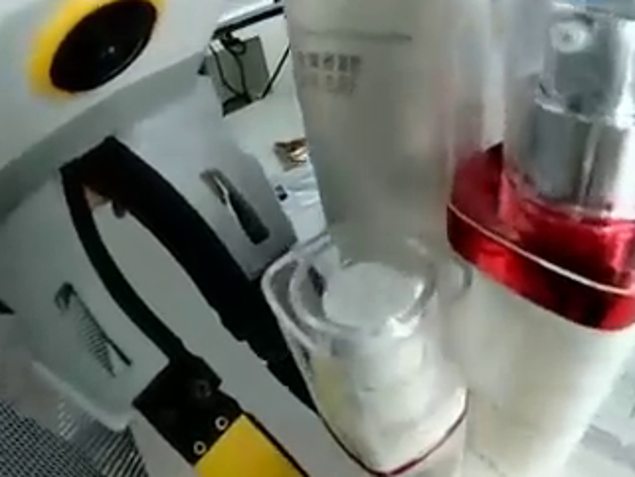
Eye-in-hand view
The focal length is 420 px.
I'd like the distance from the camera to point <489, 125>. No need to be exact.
About 6 centimeters.
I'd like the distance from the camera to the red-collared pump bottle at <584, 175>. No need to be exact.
About 5 centimeters.
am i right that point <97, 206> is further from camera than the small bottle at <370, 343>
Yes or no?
Yes.
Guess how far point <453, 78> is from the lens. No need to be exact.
About 6 centimeters.
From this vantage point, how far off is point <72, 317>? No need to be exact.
About 9 centimeters.
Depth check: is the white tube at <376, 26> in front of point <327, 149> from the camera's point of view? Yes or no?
Yes.
